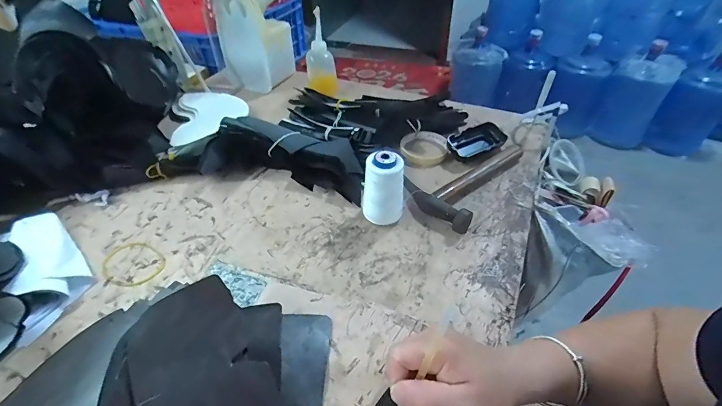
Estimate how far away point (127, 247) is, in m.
0.47
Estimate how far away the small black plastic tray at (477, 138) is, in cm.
63.0
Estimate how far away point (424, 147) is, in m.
0.62
